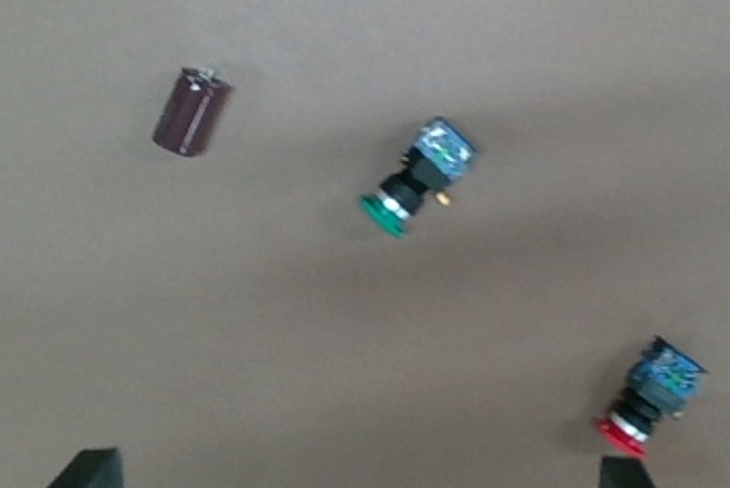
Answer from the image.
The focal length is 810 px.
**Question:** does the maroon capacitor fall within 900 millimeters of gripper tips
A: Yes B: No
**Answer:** A

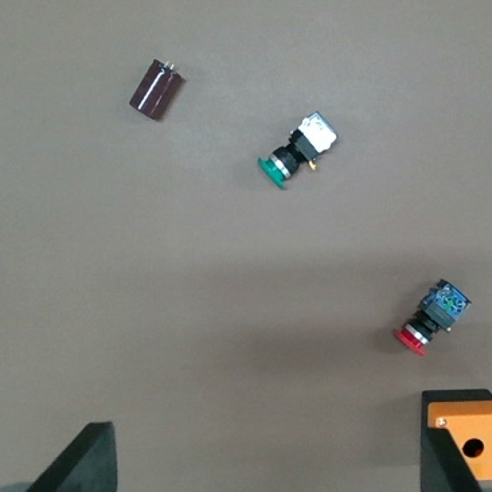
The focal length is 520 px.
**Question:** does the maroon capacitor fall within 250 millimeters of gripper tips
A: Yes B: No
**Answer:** B

